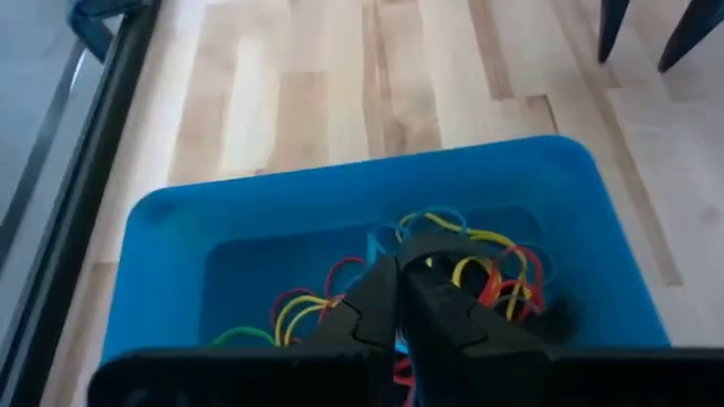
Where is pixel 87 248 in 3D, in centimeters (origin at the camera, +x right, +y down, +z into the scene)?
(-21.7, 3.2, 28.3)

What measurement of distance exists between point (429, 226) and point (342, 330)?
0.195 metres

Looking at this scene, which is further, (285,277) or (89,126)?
(89,126)

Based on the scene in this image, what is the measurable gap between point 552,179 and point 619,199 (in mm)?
69

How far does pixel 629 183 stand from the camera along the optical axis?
0.250 meters

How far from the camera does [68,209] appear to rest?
0.956 ft

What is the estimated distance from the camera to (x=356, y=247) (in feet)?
0.835

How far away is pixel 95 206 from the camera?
11.73 inches

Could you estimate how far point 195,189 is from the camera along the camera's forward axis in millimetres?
216

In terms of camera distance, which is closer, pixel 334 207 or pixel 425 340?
pixel 425 340

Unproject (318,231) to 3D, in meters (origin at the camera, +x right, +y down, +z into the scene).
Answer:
(-0.034, 0.017, 0.264)

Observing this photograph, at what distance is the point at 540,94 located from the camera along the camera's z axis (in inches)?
11.45

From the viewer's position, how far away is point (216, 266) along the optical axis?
26.1 centimetres

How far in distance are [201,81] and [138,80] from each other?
71 millimetres

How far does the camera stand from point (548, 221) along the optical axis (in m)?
0.236

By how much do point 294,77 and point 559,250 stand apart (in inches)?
10.16

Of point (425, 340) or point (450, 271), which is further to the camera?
point (450, 271)
